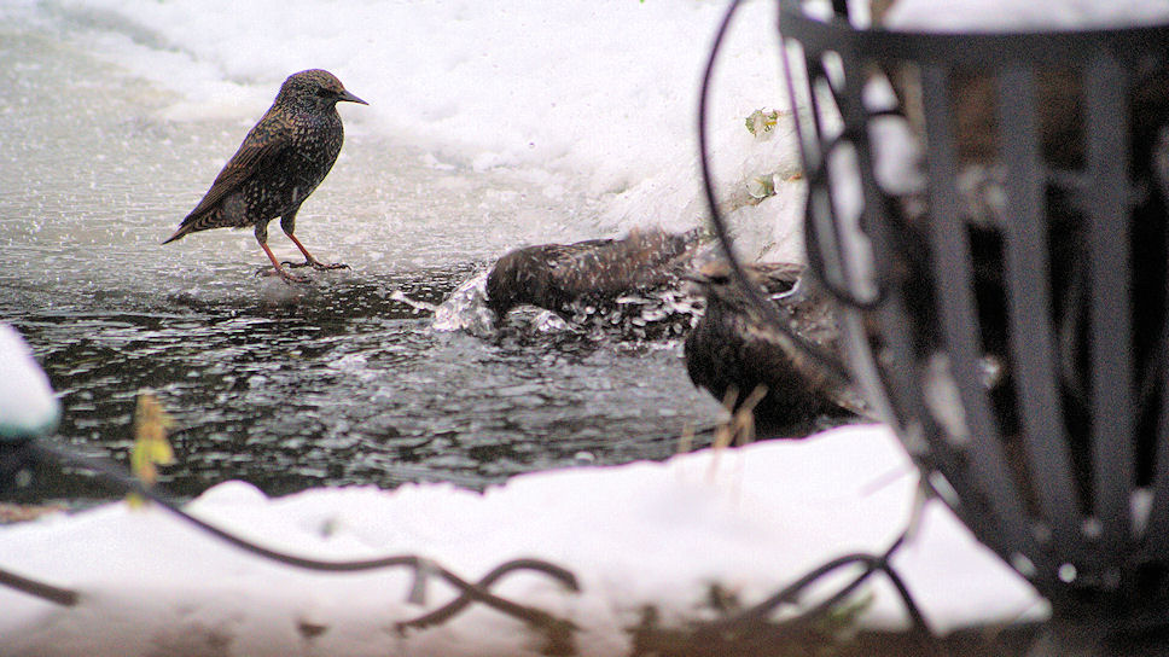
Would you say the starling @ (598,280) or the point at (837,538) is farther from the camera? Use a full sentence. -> Between the starling @ (598,280) and the point at (837,538), the more distant from the lens is the starling @ (598,280).
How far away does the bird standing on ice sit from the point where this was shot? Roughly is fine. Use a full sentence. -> In camera coordinates, the bird standing on ice has a depth of 1284 millimeters.
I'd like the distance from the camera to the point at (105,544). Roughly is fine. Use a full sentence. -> The point at (105,544) appears at a camera distance of 698 millimeters.
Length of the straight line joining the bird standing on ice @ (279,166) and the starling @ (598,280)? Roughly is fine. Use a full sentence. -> The distance separating the bird standing on ice @ (279,166) and the starling @ (598,280) is roughly 314 millimeters.
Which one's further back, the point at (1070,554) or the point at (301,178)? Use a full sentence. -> As for the point at (1070,554) and the point at (301,178), the farther away is the point at (301,178).
